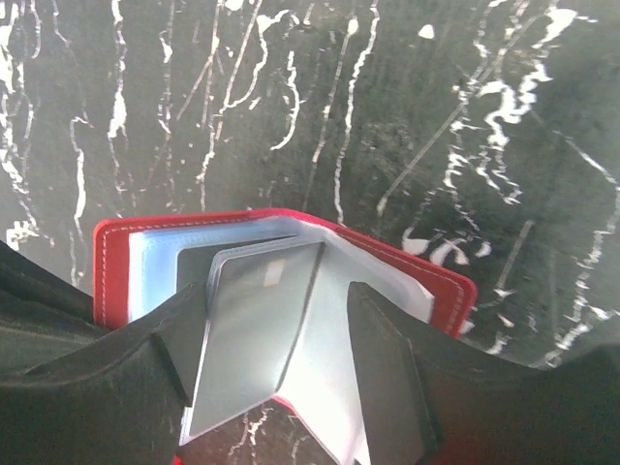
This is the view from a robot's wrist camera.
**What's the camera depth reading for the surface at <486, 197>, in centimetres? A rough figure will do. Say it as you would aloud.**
fourteen centimetres

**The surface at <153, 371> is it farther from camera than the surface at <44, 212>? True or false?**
false

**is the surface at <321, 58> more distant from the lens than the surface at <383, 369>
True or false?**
true

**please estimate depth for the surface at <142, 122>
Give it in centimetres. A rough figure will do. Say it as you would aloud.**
twenty-two centimetres

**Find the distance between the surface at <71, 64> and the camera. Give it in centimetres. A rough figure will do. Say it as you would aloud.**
twenty-four centimetres

